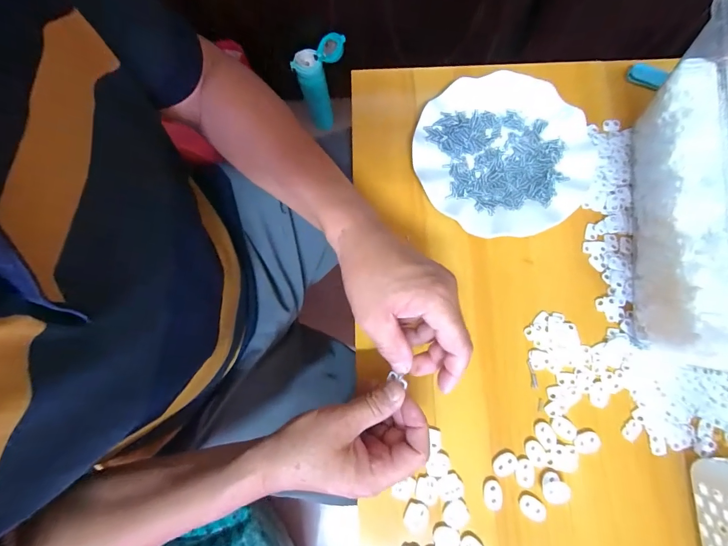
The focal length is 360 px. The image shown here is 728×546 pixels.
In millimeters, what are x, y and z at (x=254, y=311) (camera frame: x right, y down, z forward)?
(-134, 47, 448)

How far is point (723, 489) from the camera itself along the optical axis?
0.925 feet

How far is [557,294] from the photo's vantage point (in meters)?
0.362

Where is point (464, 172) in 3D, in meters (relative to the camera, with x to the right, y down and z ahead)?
(0.110, -0.110, 0.386)

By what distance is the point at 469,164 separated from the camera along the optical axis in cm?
38.8

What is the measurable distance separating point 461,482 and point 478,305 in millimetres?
164

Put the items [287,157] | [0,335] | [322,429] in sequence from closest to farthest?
[0,335]
[322,429]
[287,157]

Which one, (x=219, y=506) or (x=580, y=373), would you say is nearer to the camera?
(x=219, y=506)

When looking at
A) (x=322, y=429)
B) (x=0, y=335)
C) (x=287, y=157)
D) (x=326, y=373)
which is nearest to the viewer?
(x=0, y=335)

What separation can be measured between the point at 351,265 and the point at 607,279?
270 mm

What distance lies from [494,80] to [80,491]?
549 millimetres

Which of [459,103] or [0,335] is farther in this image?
[459,103]

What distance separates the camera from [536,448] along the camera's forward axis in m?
0.330

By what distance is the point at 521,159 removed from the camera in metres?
0.385

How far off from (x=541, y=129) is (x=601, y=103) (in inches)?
5.12

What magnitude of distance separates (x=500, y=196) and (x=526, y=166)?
4.6 cm

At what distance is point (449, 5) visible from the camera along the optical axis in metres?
0.710

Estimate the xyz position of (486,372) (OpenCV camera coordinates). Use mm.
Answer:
(121, 98, 354)

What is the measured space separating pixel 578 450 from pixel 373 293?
24.7cm

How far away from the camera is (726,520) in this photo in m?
0.276

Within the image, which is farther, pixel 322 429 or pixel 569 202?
pixel 569 202

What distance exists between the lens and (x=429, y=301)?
0.847 feet

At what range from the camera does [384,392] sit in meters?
0.295
